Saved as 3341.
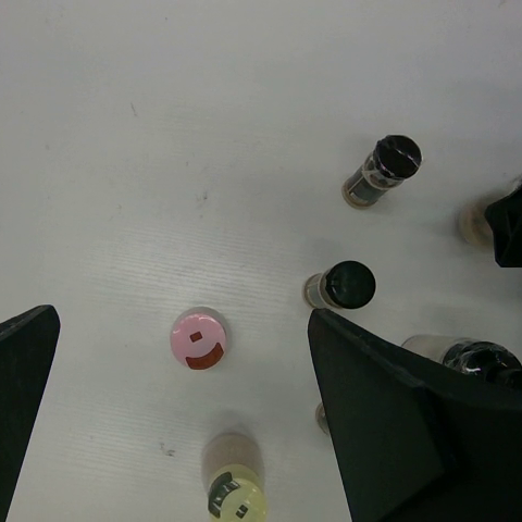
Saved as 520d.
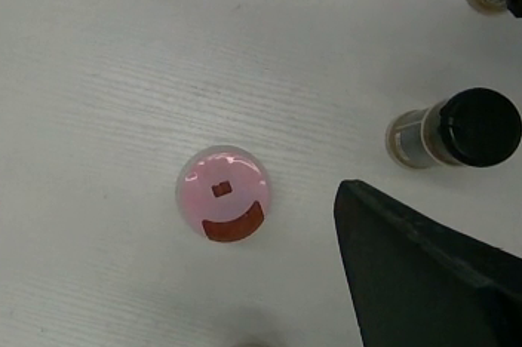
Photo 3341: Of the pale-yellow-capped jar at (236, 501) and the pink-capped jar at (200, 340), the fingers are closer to the pink-capped jar.
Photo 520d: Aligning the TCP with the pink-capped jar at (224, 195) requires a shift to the right.
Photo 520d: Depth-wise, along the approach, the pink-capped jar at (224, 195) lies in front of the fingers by 0.078 m.
